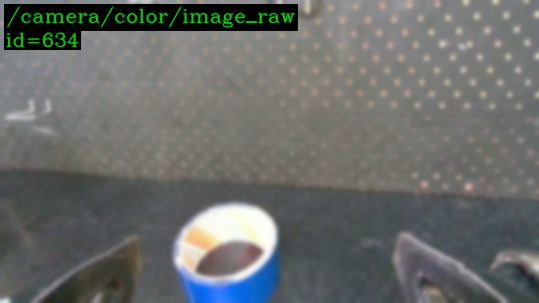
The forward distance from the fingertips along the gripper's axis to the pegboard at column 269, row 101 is 25.5 centimetres.
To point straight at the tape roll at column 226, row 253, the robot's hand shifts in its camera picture down.
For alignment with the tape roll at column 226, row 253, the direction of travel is left.
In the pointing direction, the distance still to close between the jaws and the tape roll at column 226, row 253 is 13.2 centimetres.
